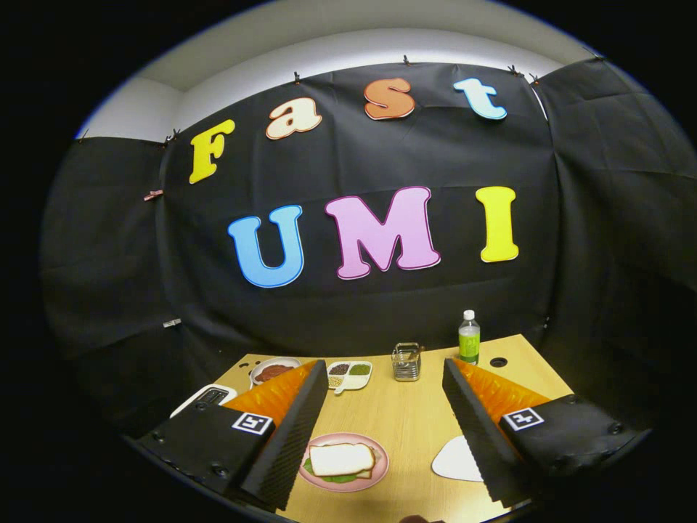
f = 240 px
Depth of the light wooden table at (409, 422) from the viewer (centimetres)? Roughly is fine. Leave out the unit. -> 42
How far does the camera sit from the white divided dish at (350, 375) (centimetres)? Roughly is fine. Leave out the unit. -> 67
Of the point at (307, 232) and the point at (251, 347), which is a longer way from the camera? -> point at (251, 347)
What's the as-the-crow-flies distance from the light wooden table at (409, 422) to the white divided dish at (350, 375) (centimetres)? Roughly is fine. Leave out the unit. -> 28
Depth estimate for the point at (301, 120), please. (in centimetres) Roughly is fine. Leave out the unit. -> 80
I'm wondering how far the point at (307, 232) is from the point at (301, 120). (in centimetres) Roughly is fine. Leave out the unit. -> 54
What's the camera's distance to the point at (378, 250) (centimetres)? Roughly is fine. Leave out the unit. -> 79
